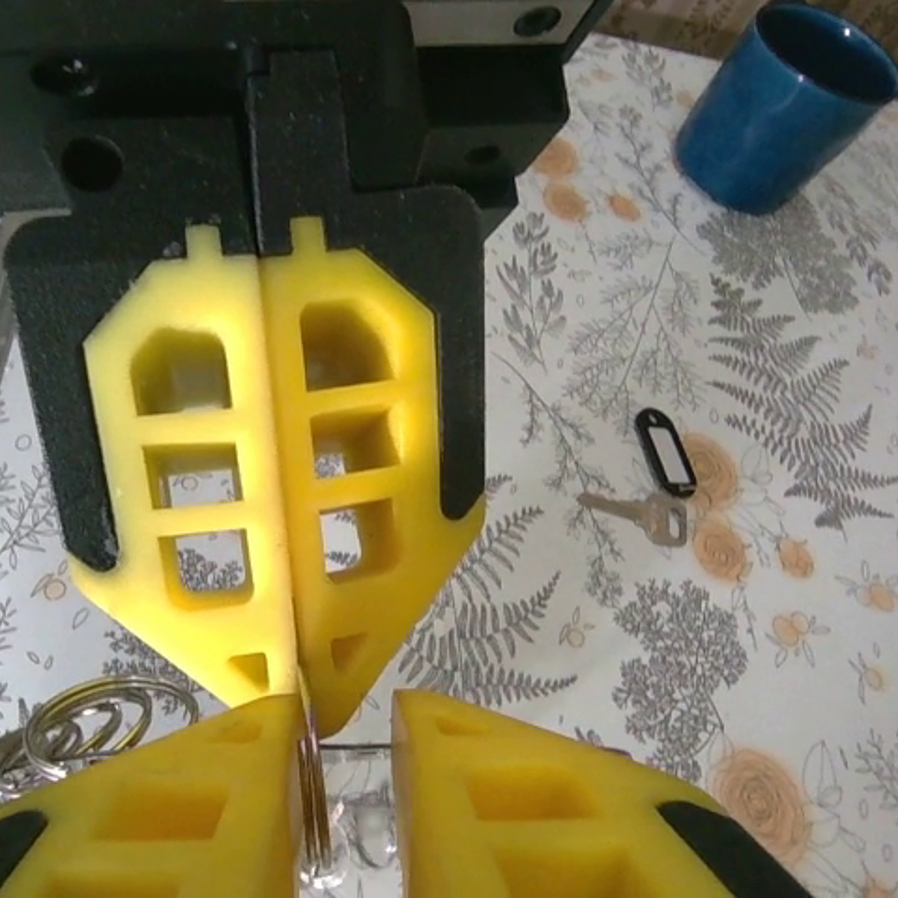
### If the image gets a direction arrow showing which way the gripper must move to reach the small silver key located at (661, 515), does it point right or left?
right

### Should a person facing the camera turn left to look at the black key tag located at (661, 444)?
yes

